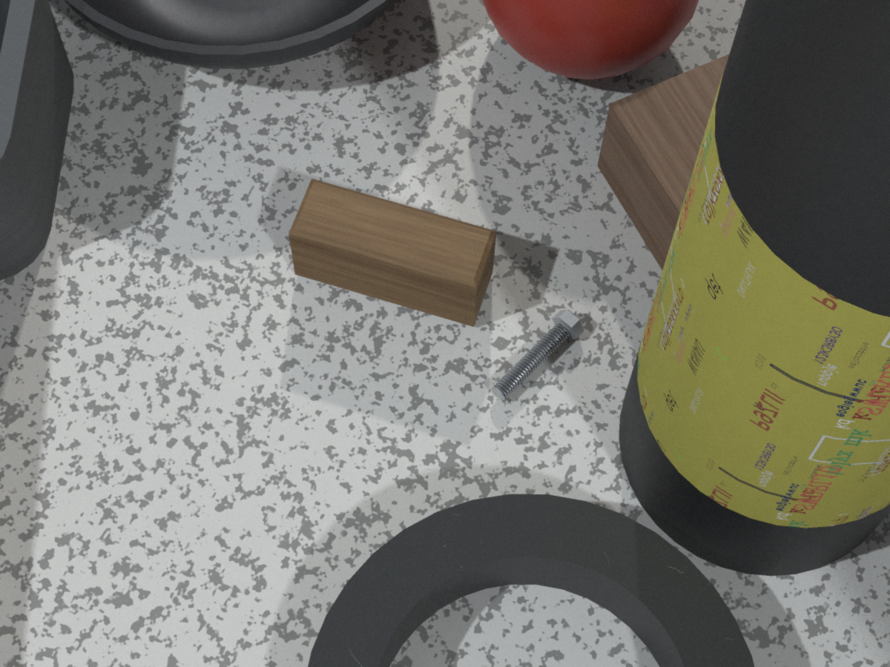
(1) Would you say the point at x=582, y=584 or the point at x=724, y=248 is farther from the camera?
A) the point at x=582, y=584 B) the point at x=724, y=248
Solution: A)
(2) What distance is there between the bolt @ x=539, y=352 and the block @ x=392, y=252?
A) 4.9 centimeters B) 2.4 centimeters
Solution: A)
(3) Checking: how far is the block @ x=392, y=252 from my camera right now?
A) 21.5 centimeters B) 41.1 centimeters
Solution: B)
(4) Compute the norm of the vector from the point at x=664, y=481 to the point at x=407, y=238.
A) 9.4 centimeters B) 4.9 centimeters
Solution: A)
